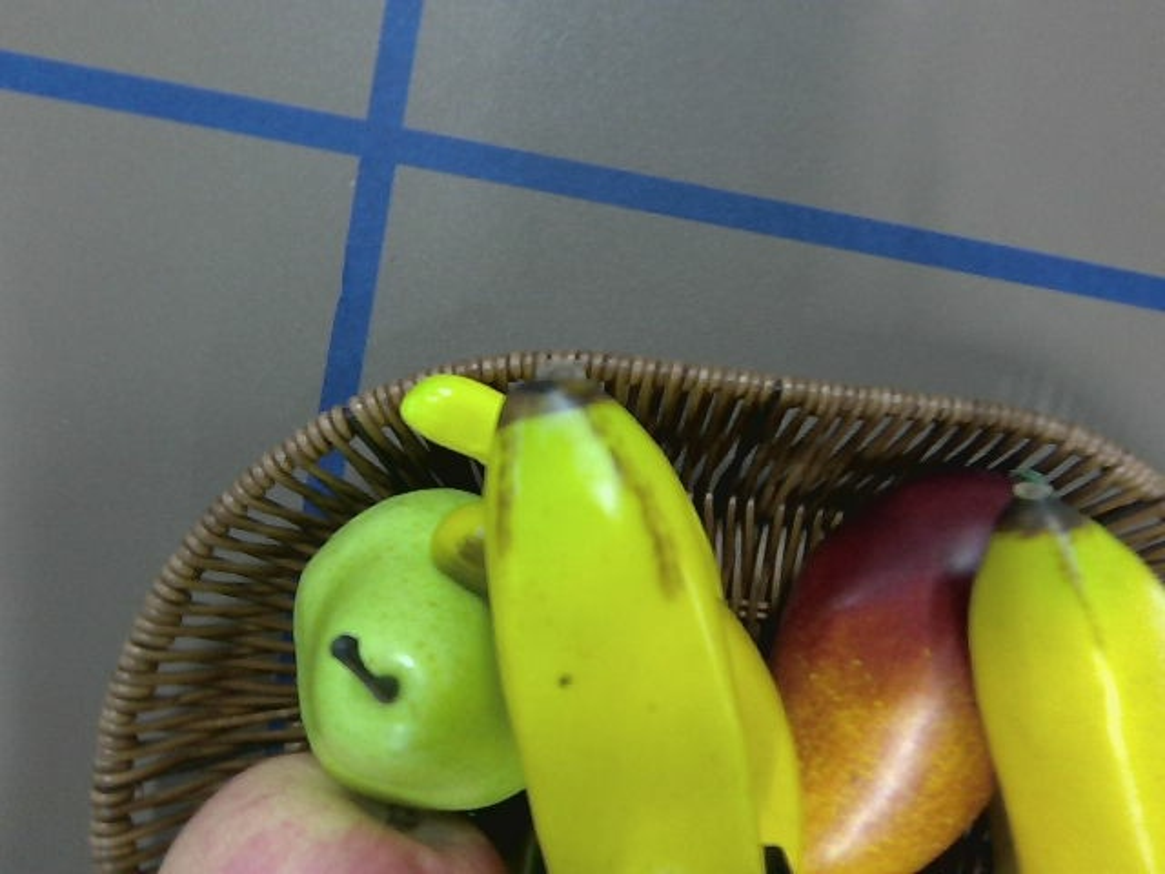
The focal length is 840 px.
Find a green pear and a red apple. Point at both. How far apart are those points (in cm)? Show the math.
Green pear: pixel (403, 709), depth ≈ 15.8 cm
Red apple: pixel (281, 818), depth ≈ 17.9 cm
Gap across the image ≈ 4.3 cm
Depth gap = 17.9 − 15.8 = 2.1 cm
Distance = √(gap across the image² + depth gap²) = √(4.3² + 2.1²) = 4.8 cm
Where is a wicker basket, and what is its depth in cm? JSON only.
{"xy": [774, 454], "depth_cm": 22.4}
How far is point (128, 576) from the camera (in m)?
0.240
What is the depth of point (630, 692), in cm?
11.4
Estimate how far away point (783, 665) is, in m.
0.207
